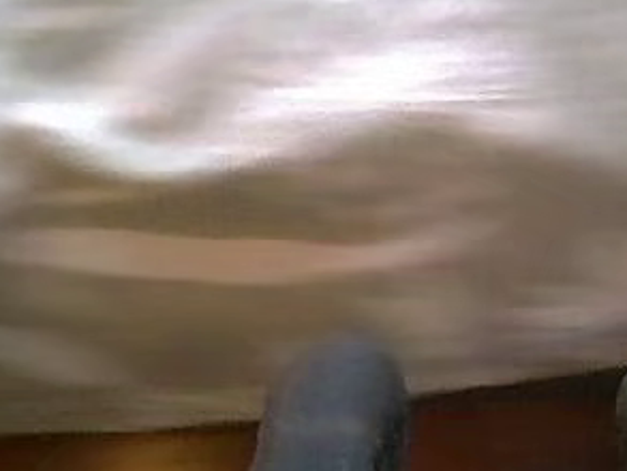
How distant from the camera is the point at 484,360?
0.311m

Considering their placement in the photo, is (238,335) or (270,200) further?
(238,335)

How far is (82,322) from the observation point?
0.296 metres

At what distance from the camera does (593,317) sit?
11.17 inches

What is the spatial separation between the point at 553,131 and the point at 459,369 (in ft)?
0.370

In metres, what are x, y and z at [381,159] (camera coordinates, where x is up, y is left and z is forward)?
(0.021, -0.019, 0.246)

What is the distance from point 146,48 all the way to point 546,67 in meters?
0.107

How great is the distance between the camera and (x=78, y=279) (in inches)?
10.95

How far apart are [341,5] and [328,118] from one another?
0.099 feet

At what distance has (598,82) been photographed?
0.230 meters

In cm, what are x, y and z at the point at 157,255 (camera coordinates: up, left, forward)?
(-0.7, 4.6, 27.1)

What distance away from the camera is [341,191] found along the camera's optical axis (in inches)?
9.94

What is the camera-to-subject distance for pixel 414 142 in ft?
0.794

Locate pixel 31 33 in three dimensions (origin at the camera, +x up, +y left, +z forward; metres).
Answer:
(0.053, 0.075, 0.255)

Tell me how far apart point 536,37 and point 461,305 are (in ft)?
0.298

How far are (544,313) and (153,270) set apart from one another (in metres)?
0.126

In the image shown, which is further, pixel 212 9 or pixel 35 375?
pixel 35 375

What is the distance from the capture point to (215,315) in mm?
292

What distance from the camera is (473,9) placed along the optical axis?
0.771ft

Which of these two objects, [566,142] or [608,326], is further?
[608,326]
